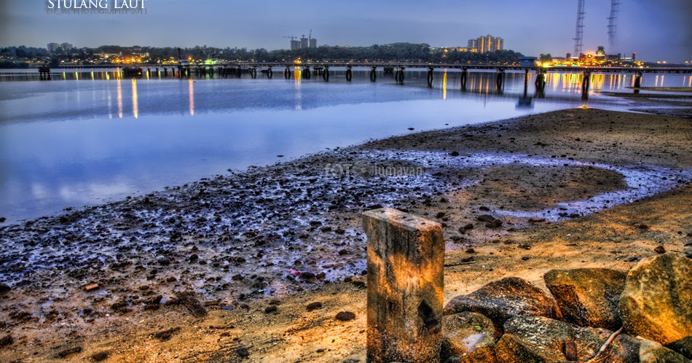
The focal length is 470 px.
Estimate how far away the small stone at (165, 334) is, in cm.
598.6
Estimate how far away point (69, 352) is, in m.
5.705
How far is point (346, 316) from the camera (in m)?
5.953
